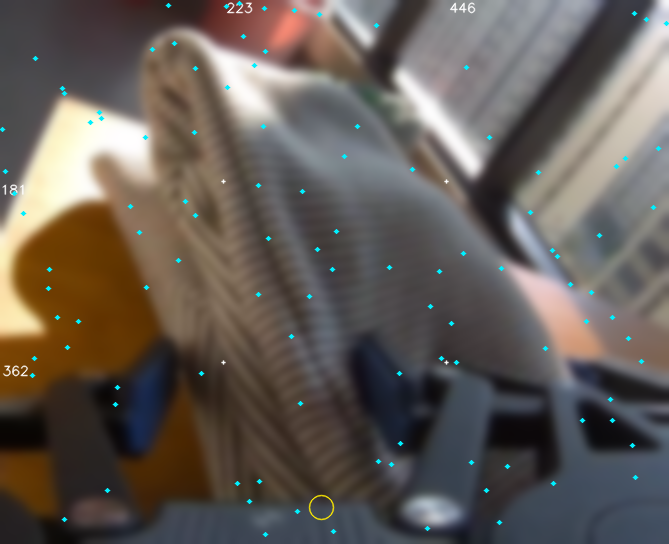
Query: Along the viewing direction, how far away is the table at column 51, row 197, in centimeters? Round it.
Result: 20 cm or so.
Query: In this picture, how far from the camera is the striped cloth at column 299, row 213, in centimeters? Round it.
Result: Somewhere near 14 cm.
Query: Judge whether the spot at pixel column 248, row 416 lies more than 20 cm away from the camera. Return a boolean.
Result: False
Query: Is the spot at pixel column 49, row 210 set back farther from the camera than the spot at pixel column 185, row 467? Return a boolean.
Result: True
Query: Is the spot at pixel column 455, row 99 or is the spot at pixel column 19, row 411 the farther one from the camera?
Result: That would be the spot at pixel column 455, row 99.
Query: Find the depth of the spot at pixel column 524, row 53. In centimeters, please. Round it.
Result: The camera is 140 cm from the spot at pixel column 524, row 53.
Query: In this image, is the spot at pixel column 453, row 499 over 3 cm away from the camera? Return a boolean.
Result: True
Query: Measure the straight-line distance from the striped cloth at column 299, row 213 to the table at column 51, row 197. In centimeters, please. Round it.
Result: Approximately 12 cm.
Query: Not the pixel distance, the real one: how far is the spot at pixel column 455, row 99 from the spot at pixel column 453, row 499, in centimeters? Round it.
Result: It comes to 168 cm.
